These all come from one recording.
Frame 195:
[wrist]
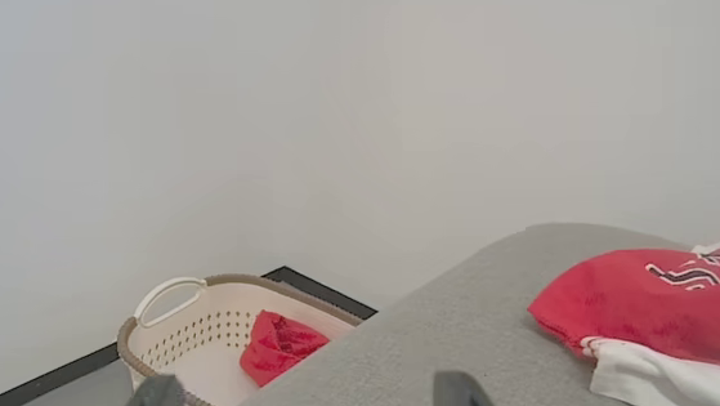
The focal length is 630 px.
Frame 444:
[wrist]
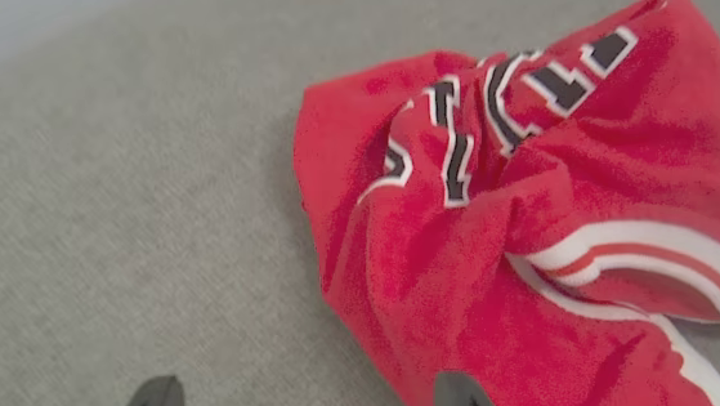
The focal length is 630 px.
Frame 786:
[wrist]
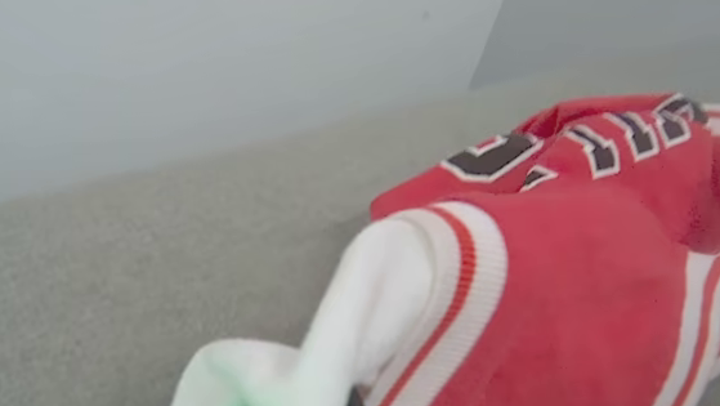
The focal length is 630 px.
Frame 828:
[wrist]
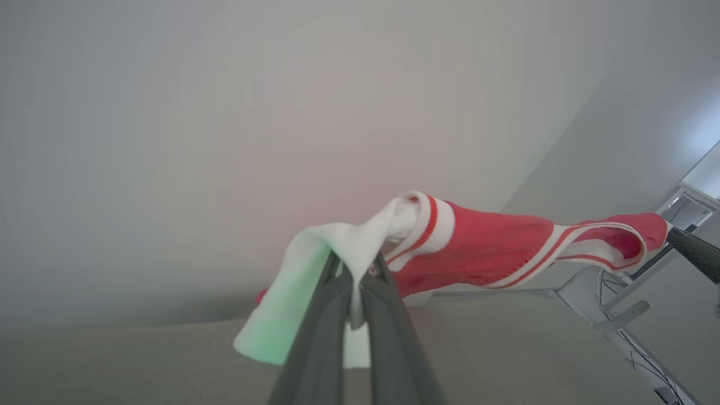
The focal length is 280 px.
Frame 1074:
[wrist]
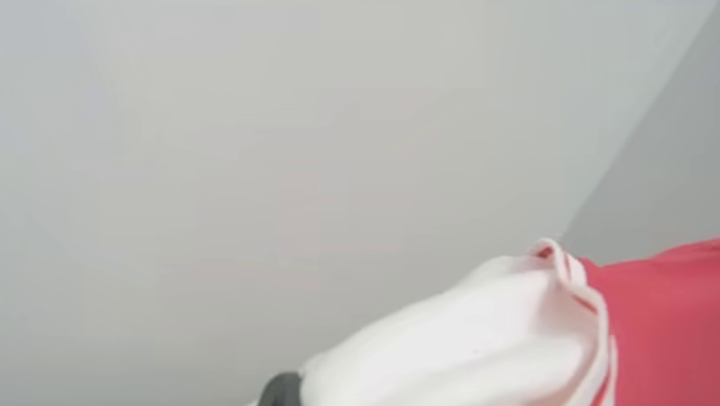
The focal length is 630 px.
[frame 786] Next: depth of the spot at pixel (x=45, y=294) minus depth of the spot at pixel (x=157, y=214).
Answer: -4.1 cm
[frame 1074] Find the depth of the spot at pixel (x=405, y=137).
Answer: 43.6 cm
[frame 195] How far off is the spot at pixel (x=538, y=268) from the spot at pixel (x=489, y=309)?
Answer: 6.3 cm
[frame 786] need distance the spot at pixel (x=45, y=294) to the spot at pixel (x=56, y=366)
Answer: 3.6 cm
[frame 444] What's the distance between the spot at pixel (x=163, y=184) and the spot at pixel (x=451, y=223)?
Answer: 12.9 cm
